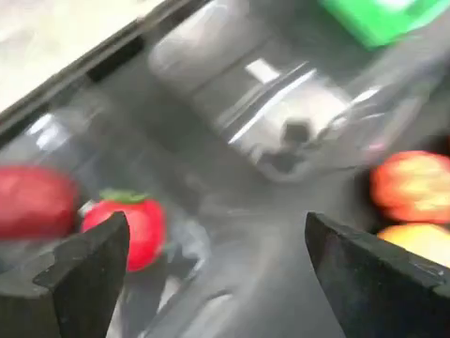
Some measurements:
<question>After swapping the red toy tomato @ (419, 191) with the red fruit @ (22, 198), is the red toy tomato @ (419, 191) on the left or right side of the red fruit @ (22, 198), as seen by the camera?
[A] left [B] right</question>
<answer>A</answer>
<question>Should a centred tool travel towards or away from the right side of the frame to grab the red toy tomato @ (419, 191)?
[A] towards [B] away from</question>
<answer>A</answer>
